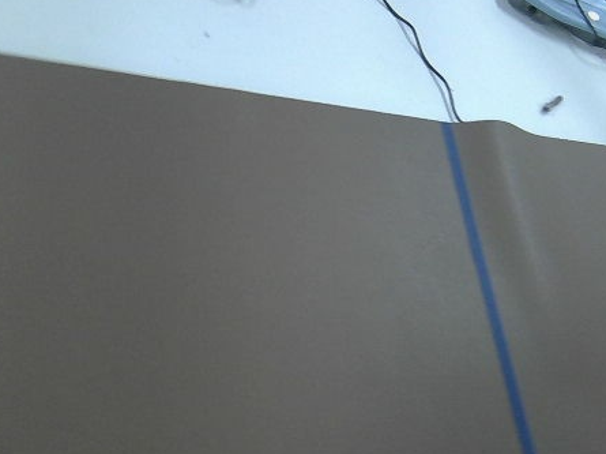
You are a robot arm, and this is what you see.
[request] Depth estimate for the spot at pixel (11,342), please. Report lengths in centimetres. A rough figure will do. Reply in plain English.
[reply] The camera sees the spot at pixel (11,342) at a depth of 36 centimeters.
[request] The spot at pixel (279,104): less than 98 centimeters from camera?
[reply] Yep.
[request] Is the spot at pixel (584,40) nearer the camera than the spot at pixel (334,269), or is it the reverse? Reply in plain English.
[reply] Between the spot at pixel (584,40) and the spot at pixel (334,269), the lens is nearest to the spot at pixel (334,269).
